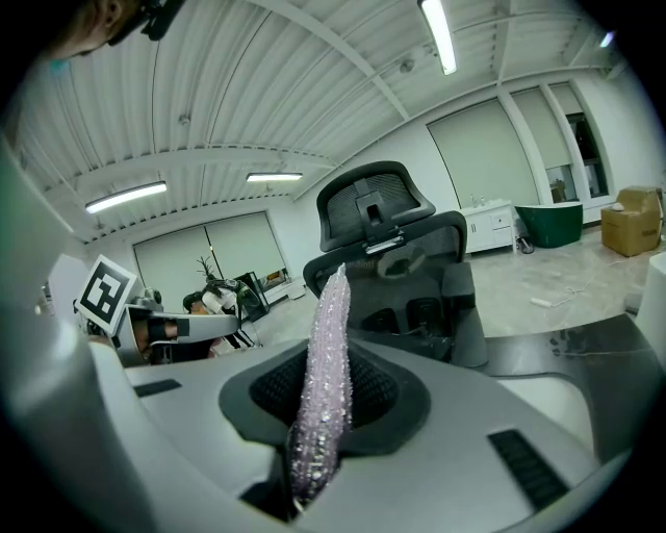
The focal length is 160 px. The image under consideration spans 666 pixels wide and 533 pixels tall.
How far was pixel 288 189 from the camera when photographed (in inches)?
169.21

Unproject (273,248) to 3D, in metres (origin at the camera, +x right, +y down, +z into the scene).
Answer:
(-1.636, -0.425, 4.296)

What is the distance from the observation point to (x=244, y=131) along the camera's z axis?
160.8 cm

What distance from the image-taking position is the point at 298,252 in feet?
15.071

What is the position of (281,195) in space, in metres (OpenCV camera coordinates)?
(-1.498, -2.067, 4.441)

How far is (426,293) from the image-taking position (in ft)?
1.573

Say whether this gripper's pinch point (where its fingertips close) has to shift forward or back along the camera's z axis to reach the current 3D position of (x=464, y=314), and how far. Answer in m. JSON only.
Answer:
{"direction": "forward", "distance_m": 0.068}

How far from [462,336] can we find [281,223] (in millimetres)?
4682

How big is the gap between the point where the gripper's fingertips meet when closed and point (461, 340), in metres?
0.167

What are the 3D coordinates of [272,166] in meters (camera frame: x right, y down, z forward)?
(-1.173, -1.943, 2.744)

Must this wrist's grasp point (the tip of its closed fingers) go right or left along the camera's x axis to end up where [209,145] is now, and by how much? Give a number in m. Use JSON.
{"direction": "left", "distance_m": 1.640}

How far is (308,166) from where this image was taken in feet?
10.543

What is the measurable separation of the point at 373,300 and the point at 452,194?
2.981 m

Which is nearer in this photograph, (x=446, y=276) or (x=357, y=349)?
(x=357, y=349)

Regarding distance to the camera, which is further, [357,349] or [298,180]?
[298,180]

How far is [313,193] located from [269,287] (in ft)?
9.408

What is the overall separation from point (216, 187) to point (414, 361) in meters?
3.775

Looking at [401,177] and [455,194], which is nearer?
[401,177]

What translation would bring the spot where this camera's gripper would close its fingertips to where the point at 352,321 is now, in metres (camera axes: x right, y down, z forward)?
(0.084, 0.156, 0.438)

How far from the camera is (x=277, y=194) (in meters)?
4.269

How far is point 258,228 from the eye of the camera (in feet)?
13.322

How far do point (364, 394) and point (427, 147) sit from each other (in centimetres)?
351.5

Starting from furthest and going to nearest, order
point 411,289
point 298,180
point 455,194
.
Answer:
point 298,180 > point 455,194 > point 411,289

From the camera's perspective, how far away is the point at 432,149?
7.127ft

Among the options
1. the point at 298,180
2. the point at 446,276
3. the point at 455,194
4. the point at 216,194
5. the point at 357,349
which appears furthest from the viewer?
the point at 298,180

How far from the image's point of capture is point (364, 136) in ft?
8.843

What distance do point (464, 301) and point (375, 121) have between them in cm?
343.8
